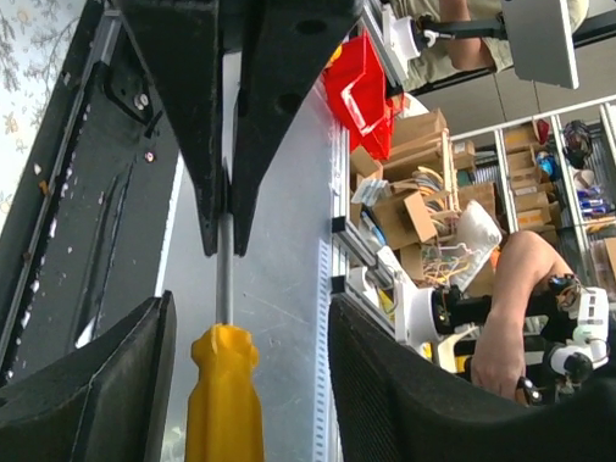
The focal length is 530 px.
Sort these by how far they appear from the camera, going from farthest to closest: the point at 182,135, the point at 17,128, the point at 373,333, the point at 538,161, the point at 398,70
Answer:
1. the point at 538,161
2. the point at 398,70
3. the point at 17,128
4. the point at 182,135
5. the point at 373,333

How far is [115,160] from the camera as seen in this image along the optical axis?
459 mm

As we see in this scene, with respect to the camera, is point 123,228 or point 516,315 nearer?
point 123,228

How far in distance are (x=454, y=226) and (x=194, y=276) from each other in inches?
115.46

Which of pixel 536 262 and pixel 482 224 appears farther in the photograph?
pixel 482 224

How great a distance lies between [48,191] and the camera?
1.279 feet

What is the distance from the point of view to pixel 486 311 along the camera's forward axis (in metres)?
1.046

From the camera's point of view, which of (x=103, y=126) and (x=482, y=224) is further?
(x=482, y=224)

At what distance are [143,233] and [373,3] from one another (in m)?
1.165

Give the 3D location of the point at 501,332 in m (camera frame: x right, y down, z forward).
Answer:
(0.322, 0.170, 0.913)

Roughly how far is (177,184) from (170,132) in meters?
0.055

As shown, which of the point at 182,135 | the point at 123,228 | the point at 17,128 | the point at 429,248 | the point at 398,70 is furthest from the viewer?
the point at 429,248

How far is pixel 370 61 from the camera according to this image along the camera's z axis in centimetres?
107.9

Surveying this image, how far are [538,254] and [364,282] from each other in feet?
1.159

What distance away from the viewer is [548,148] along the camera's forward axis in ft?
13.740

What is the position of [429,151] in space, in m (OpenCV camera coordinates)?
(0.824, -0.544, 3.711)

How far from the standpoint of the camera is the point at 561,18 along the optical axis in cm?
97.7

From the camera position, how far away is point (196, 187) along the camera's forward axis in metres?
0.171

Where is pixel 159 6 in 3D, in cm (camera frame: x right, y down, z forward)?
(-3.1, -4.6, 10.5)

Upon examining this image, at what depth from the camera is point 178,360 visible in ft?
1.591

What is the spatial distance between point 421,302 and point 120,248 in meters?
0.746

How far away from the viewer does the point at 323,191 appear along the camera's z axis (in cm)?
90.0

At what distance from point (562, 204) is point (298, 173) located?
3.672m
